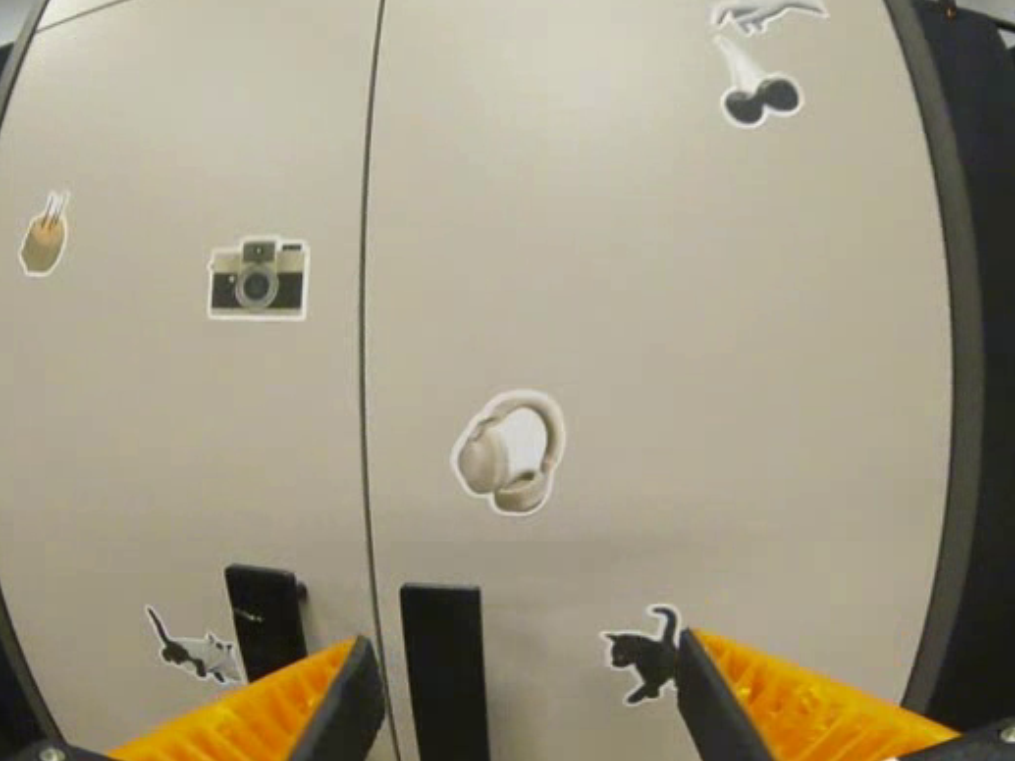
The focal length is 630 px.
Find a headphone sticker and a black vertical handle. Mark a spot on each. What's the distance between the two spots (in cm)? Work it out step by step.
Headphone sticker: at (503, 471), depth ≈ 25.0 cm
Black vertical handle: at (442, 608), depth ≈ 22.6 cm
Offset across the image ≈ 6.4 cm
Depth offset = 25.0 − 22.6 = 2.4 cm
Total distance = √(offset across the image² + depth offset²) = √(6.4² + 2.4²) = 6.8 cm
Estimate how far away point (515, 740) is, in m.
0.24
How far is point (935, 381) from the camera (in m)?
0.24
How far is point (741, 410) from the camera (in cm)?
24.6
